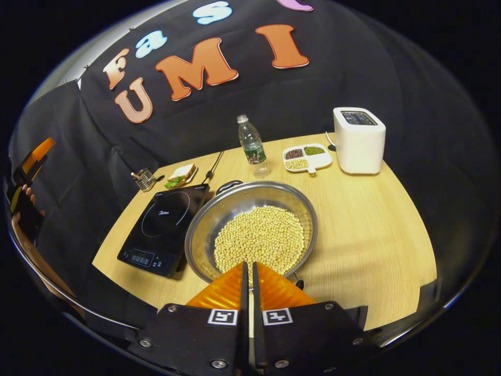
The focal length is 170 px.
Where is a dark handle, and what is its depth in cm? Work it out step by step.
Pixel: (234, 183)
Opposite edges: (216, 191), (239, 180)
Size in the image = √((239 − 216)² + (191 − 180)²) = 25 px
True size ≈ 6.7 cm
Distance = focal length × true size / size in the image = 170 × 6.7 / 25 = 45.6 cm
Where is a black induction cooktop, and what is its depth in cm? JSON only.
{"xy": [153, 249], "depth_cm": 34.8}
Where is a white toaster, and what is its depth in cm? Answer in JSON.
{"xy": [359, 126], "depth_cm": 30.8}
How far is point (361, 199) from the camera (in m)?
0.338
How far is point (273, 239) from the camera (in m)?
0.316
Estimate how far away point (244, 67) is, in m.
0.536
